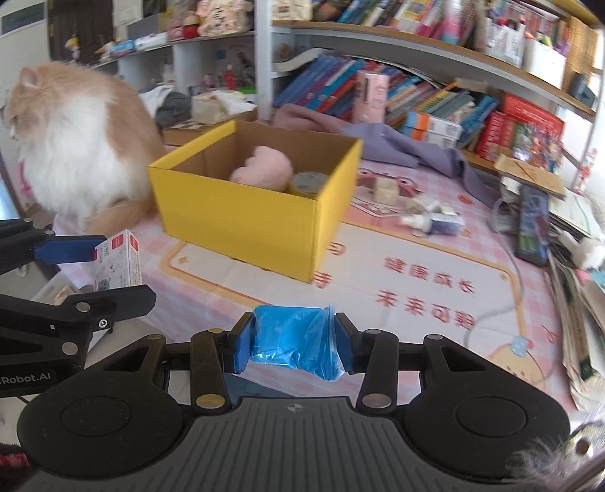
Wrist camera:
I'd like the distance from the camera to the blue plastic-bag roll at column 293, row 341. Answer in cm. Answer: Depth: 12.9 cm.
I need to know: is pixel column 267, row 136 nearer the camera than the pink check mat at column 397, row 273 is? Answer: no
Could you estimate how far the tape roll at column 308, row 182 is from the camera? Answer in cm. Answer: Approximately 45.2 cm.
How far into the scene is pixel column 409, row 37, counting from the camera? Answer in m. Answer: Close to 0.490 m.
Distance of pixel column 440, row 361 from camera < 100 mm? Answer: yes
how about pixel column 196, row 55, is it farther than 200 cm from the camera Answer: no
